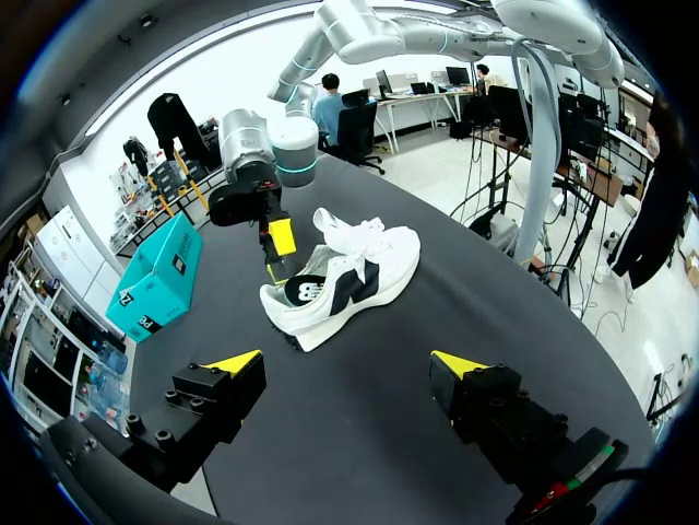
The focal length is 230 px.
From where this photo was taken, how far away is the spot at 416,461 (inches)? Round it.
8 inches

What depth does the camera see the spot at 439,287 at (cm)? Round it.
37 centimetres

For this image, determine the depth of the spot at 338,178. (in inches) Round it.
32 inches

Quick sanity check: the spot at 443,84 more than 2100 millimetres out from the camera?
yes

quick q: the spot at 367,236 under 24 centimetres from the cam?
no

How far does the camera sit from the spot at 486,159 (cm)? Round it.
226 centimetres

